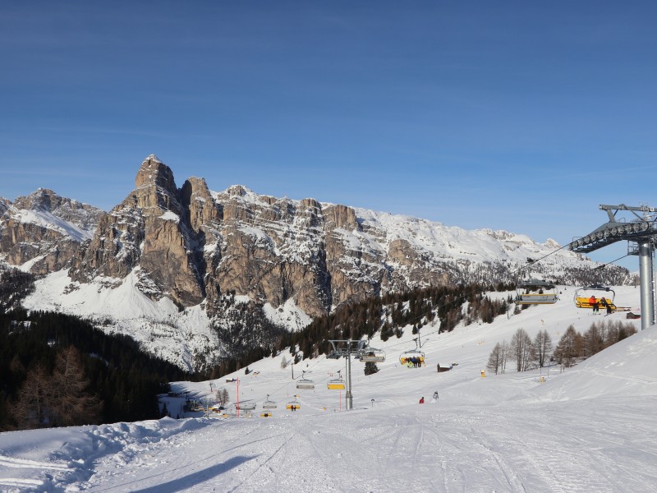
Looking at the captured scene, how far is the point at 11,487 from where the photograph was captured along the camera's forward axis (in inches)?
493

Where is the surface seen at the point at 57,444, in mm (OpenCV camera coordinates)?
(-7503, 5476, 16359)

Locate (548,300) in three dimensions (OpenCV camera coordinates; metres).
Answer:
(21.26, 5.21, 57.09)

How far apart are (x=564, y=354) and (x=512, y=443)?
219 ft

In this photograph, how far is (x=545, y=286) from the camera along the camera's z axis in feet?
174

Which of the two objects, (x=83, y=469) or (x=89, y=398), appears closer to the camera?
(x=83, y=469)

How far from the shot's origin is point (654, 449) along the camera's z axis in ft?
55.4

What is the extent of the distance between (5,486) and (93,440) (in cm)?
484

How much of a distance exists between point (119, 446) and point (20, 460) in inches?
132

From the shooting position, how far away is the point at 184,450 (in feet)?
57.3

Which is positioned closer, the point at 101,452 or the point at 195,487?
the point at 195,487

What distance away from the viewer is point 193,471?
1453 centimetres

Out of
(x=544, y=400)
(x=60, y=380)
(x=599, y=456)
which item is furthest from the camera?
(x=60, y=380)

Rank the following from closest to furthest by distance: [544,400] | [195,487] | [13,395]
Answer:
[195,487], [544,400], [13,395]

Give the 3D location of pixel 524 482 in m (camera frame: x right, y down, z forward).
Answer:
(4.29, 5.17, 12.92)

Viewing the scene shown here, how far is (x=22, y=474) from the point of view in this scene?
43.8 ft

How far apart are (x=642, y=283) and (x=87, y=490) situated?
37.9m

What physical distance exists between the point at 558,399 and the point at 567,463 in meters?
22.8

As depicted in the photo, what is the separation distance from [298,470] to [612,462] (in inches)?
314

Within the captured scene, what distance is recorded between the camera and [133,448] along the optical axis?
57.3 feet

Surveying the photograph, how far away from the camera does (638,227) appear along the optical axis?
1510 inches

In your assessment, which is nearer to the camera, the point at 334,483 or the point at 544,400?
the point at 334,483

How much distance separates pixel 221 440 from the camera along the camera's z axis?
19.2 meters
